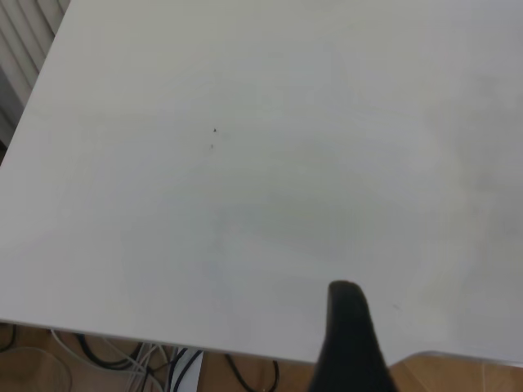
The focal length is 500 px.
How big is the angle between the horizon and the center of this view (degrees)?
63°
